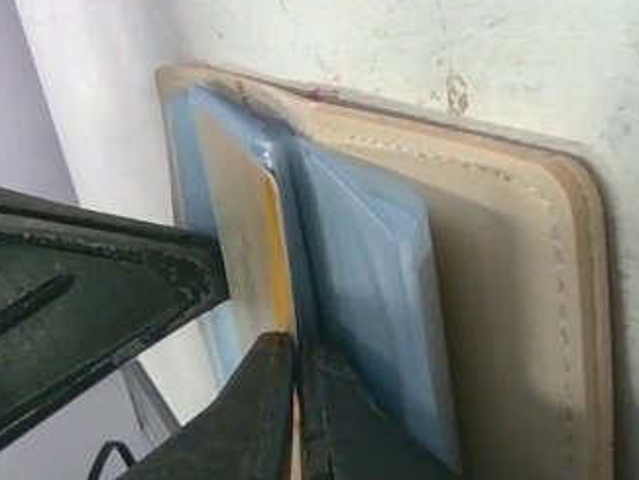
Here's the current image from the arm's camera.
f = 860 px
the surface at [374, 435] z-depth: 3.8 inches
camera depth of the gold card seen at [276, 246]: 5.9 inches
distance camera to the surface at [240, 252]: 6.9 inches
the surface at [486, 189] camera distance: 3.7 inches
